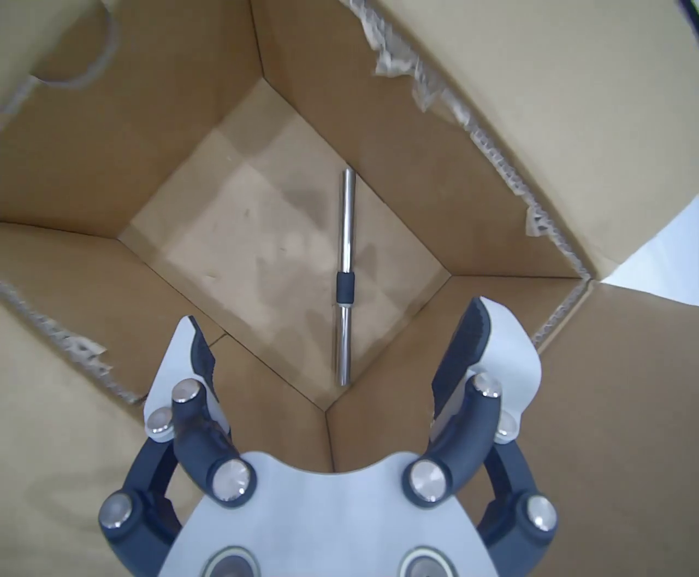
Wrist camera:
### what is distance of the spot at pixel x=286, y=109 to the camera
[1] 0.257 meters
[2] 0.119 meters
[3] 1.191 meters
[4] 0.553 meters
1

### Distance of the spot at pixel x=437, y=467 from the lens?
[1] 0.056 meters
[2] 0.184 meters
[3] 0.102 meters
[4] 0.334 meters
1

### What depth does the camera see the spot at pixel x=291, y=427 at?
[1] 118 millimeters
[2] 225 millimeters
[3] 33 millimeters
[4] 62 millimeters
2

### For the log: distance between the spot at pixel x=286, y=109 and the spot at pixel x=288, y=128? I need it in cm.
1.9 centimeters.

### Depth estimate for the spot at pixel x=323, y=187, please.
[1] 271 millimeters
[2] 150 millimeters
1

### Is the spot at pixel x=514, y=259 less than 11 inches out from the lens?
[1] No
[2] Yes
2

